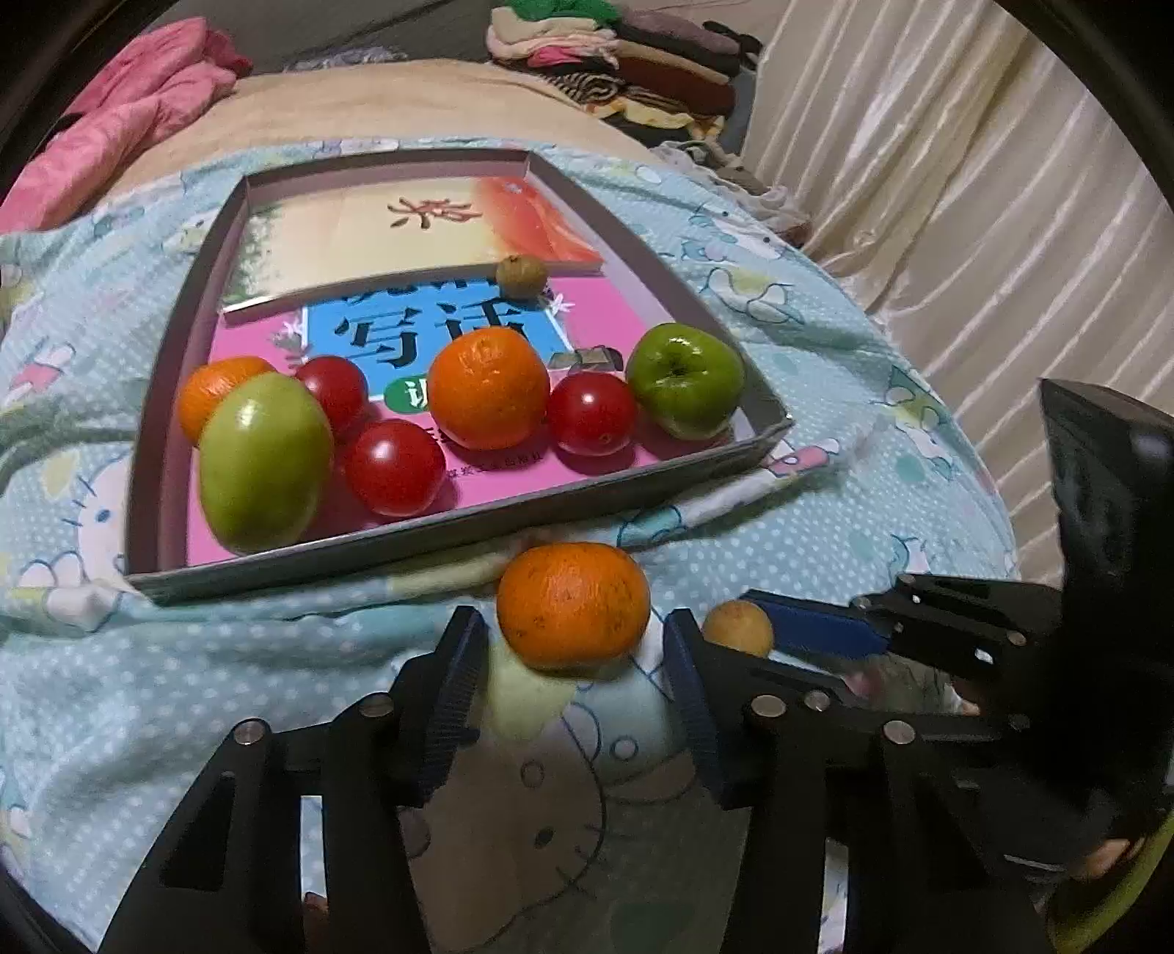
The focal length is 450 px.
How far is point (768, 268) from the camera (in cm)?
33.1
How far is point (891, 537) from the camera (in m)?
0.206
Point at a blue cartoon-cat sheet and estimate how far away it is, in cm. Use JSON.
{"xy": [572, 833], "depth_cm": 10.6}
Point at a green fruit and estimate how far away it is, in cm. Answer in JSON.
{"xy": [266, 445], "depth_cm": 8.8}
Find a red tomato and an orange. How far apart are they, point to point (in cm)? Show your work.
Red tomato: at (593, 405), depth: about 14.2 cm
Orange: at (486, 382), depth: about 12.7 cm
Difference across the image: about 3.2 cm
Depth difference = 14.2 - 12.7 = 1.5 cm
Distance = sqrt(difference across the image^2 + depth difference^2) = sqrt(3.2^2 + 1.5^2) = 3.5 cm
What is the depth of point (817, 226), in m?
1.125
